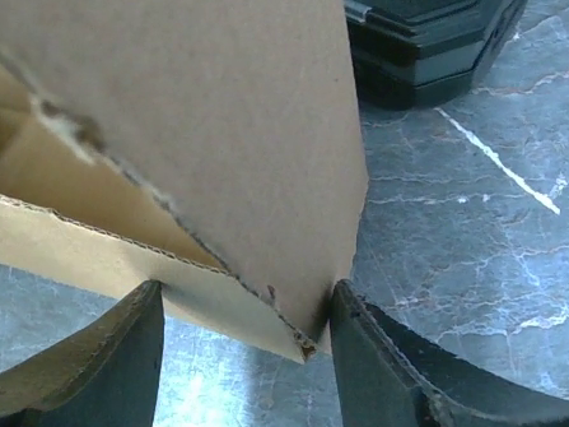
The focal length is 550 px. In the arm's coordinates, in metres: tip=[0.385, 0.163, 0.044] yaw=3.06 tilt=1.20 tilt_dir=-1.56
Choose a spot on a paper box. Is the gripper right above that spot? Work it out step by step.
Paper box: at (148, 151)
Spot straight below the gripper: (245, 290)
Error right in the image: about 0.013 m (as if seen from straight overhead; perspective puts the point's pixel left of the landing spot)
Error up in the image: about 0.000 m
Image right, in the arm's axes = (cos(yaw), sin(yaw)) = (cos(3.06), sin(3.06)) = (-0.997, 0.082)
Image up, in the arm's axes = (-sin(yaw), cos(yaw)) = (-0.082, -0.997)
Move = error right * image right + error up * image up = 0.013 * (-0.997, 0.082) + 0.000 * (-0.082, -0.997) = (-0.013, 0.001) m
New position = tip + move = (0.385, 0.163) + (-0.013, 0.001) = (0.372, 0.164) m
Distance to move = sqrt((-0.013)^2 + 0.001^2) = 0.013 m
Lined up (within 0.02 m)? 0.013 < 0.02, so yes
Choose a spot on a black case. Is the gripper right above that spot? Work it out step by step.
Black case: at (428, 26)
Spot straight below the gripper: (245, 290)
Error right in the image: about 0.052 m
Error up in the image: about 0.057 m
Image right, in the arm's axes = (cos(yaw), sin(yaw)) = (cos(3.06), sin(3.06)) = (-0.997, 0.082)
Image up, in the arm's axes = (-sin(yaw), cos(yaw)) = (-0.082, -0.997)
Move = error right * image right + error up * image up = 0.052 * (-0.997, 0.082) + 0.057 * (-0.082, -0.997) = (-0.057, -0.053) m
New position = tip + move = (0.385, 0.163) + (-0.057, -0.053) = (0.328, 0.110) m
Distance to move = sqrt((-0.057)^2 + (-0.053)^2) = 0.078 m
Lined up (within 0.02 m)? 0.078 >= 0.02, so no
